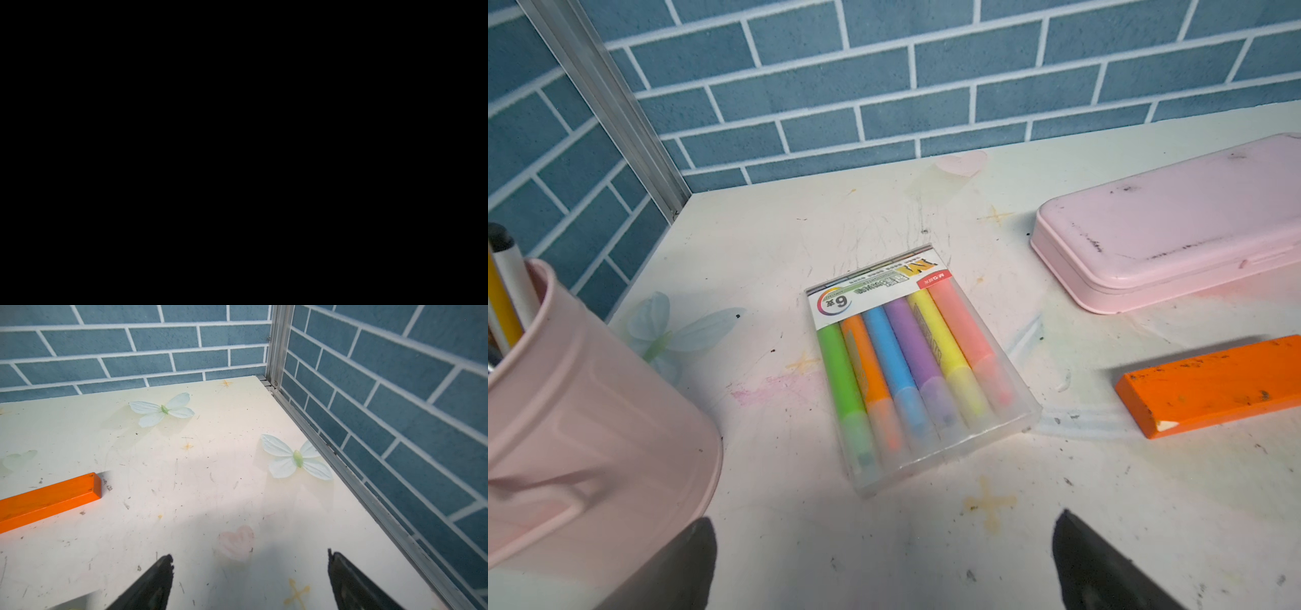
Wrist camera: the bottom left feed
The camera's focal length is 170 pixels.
Question: Is the rearmost orange block located at <50, 500> less than 40 cm from the gripper's fingertips? Write 1 for yes and 0 for no.
Answer: 1

